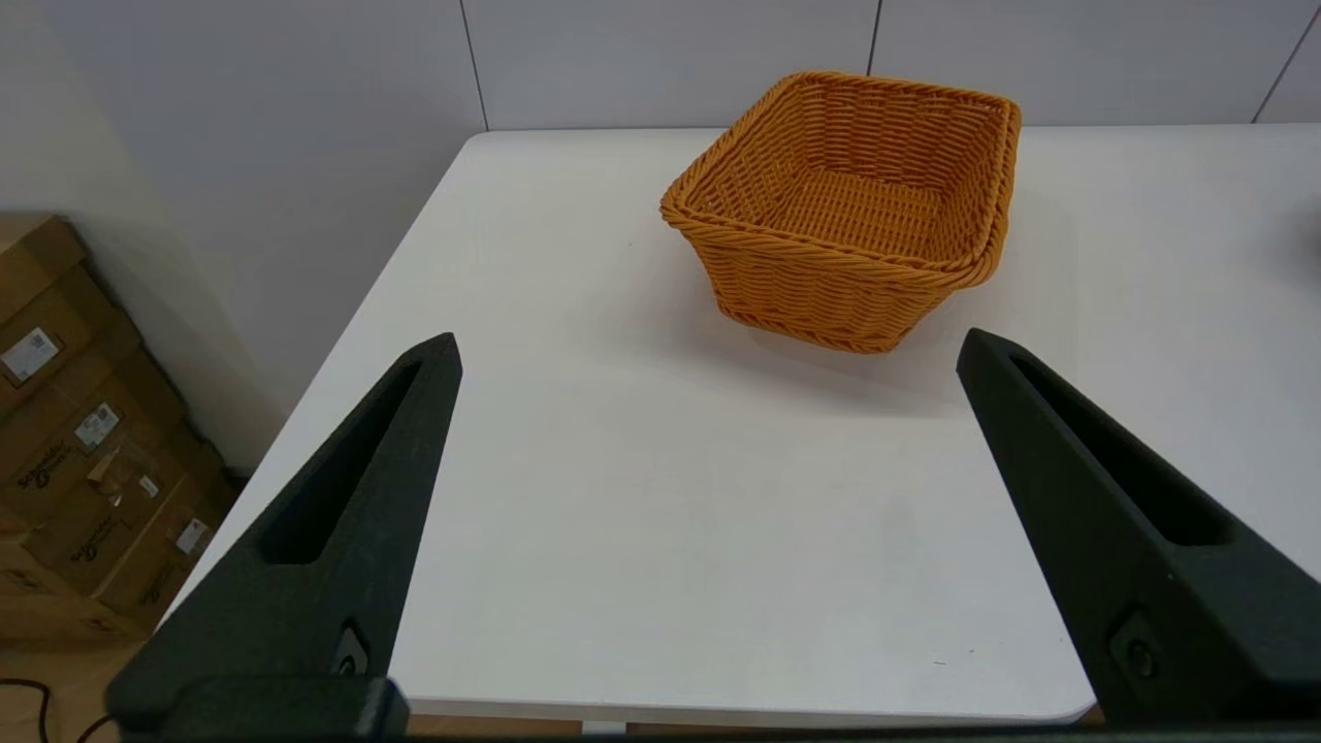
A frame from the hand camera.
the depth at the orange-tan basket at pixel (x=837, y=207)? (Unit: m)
0.553
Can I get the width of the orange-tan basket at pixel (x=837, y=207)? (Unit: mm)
199
